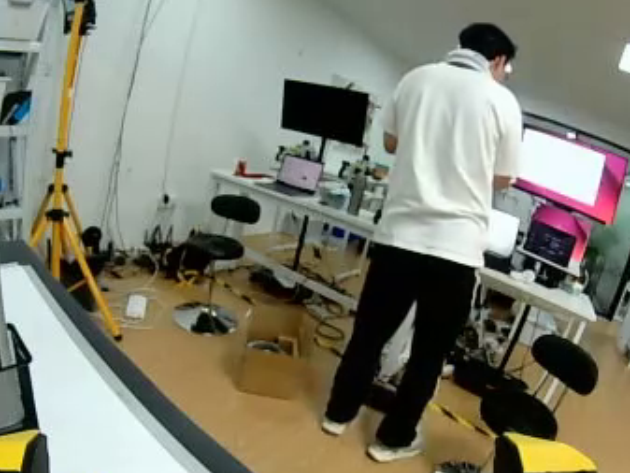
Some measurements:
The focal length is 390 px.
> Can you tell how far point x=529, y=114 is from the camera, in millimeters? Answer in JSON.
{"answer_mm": 5323}
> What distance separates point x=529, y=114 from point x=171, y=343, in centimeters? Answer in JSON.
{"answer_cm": 592.7}
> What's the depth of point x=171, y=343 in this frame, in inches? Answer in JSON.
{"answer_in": 72.4}
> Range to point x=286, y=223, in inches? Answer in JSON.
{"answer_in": 165.6}
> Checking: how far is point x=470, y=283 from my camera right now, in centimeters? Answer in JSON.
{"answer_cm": 121.1}
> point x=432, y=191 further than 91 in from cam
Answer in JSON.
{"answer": false}
